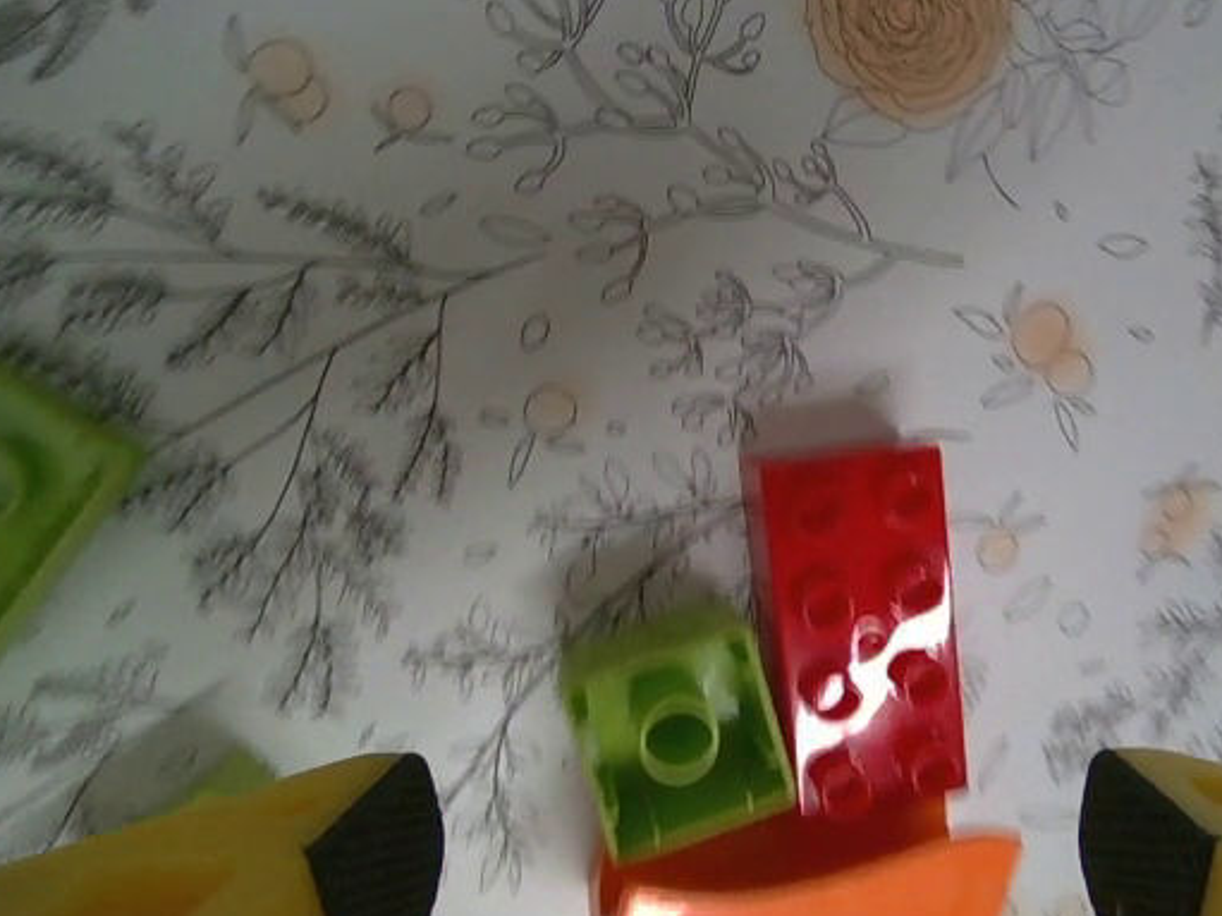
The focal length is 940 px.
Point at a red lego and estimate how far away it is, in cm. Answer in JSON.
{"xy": [847, 524], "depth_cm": 15.5}
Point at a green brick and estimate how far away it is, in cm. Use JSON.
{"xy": [677, 737], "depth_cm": 15.3}
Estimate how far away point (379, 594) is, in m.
0.160
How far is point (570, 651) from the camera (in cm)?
16.4
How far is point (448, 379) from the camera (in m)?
0.159
